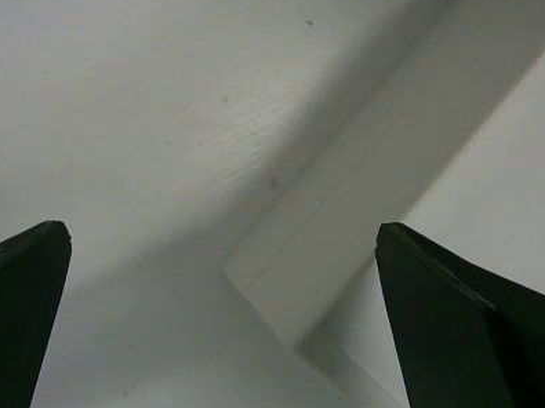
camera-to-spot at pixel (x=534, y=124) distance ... 172 mm
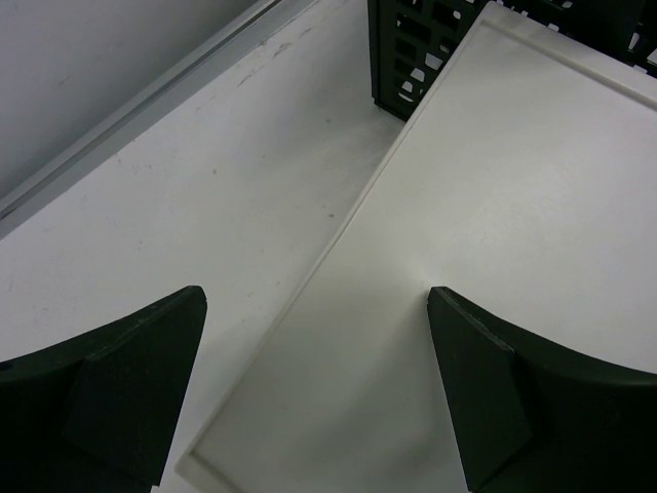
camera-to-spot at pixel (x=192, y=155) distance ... 350 mm
